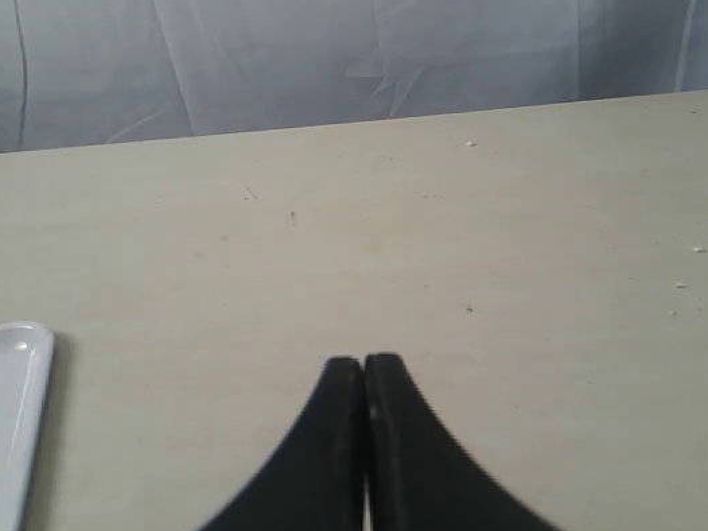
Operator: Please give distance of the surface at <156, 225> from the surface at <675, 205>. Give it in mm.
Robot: 406 millimetres.
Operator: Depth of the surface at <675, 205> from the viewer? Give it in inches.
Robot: 19.5 inches.
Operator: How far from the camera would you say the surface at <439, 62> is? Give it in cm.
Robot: 75.8 centimetres.
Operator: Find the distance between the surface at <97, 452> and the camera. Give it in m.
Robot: 0.360 metres.
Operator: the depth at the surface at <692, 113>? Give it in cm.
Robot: 62.0 centimetres.
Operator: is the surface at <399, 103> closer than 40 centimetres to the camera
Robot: No.
